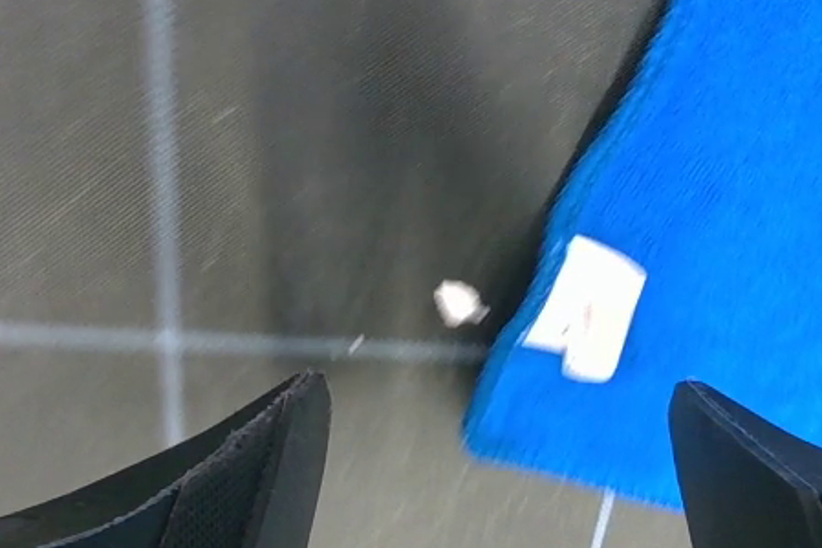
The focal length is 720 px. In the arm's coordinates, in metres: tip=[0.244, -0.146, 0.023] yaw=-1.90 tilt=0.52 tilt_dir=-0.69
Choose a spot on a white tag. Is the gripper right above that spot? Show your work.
White tag: pixel (583, 306)
Spot straight below the gripper: (487, 373)
Gap right in the image ≈ 0.021 m
Gap up in the image ≈ 0.016 m
Image right, in the arm's axes = (cos(yaw), sin(yaw)) = (cos(-1.90), sin(-1.90)) = (-0.323, -0.946)
Image up, in the arm's axes = (-sin(yaw), cos(yaw)) = (0.946, -0.323)
Move = gap right × image right + gap up × image up = 0.021 × (-0.323, -0.946) + 0.016 × (0.946, -0.323) = (0.008, -0.025) m
New position = tip + move = (0.244, -0.146) + (0.008, -0.025) = (0.252, -0.171) m
Distance to move = √(0.008² + (-0.025)²) = 0.026 m
Lined up (within 0.02 m)? 0.026 ≥ 0.02, so no
